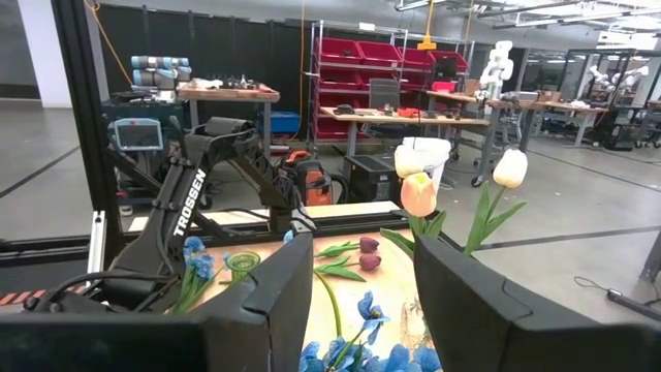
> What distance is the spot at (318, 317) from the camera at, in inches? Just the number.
22.7
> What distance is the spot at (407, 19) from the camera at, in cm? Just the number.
495.2
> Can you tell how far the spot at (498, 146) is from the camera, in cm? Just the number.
411.8
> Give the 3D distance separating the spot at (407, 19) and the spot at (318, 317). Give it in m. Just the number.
5.287
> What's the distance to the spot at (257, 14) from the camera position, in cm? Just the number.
448.7
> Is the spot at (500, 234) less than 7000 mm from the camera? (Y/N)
Y
